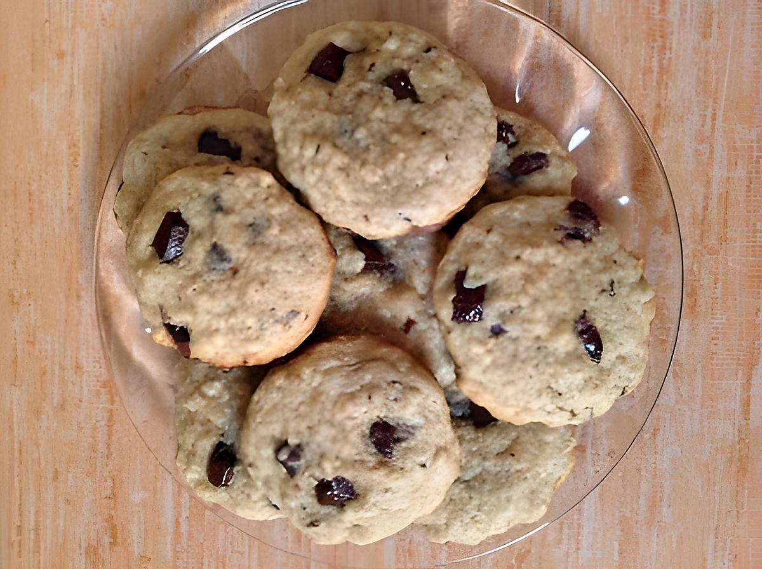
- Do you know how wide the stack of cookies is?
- About 168 millimetres
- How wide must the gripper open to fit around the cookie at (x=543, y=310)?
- About 75 millimetres
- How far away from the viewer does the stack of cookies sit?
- About 351 millimetres
